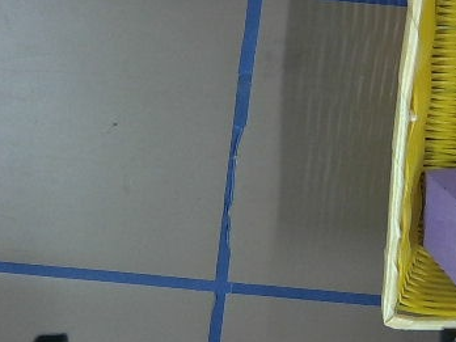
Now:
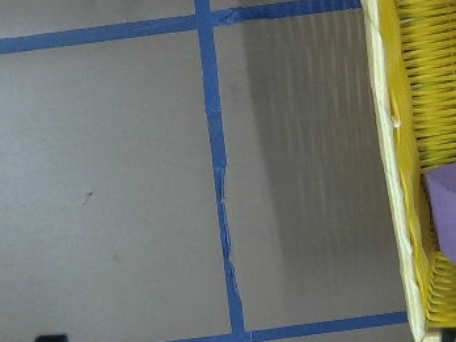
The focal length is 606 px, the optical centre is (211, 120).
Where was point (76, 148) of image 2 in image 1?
[112, 79]
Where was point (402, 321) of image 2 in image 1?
[370, 303]
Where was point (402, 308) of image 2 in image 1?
[374, 289]
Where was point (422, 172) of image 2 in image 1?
[424, 170]
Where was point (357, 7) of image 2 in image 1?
[399, 5]
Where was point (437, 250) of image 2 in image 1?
[419, 245]
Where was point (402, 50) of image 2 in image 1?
[432, 54]
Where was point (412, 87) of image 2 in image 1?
[432, 90]
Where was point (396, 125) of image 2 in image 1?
[412, 119]
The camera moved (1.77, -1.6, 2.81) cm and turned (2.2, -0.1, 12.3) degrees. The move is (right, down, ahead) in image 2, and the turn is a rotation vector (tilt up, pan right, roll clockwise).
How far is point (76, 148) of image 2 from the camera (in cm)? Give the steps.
Same point in image 1: (112, 79)
Lens distortion: small
With the camera's turn undone = (112, 79) rotated by (-2.2, 0.1, -12.3) degrees = (109, 124)
Parallax in x = 109 - 76 = 33 px
Pixels from centre = 109 - 211 = -102 px
Depth = (focal length * move right - pixels from centre * move ahead) / parallax = (606 * 1.77 - (-102) * 2.81) / 33 = (1072.62 - (-286.62)) / 33 = 1359.24 / 33 = 41.2 cm
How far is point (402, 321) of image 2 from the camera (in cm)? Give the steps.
Same point in image 1: (370, 303)
Lens distortion: small
With the camera's turn undone = (370, 303) rotated by (-2.2, 0.1, -12.3) degrees = (411, 290)
Parallax in y = 290 - 321 = -31 px
Pixels from centre = 290 - 120 = 170 px
Depth = (focal length * move down - pixels from centre * move ahead) / parallax = (606 * (-1.6) - 170 * 2.81) / (-31) = (-969.6 - 477.7) / (-31) = -1447.3 / (-31) = 46.7 cm
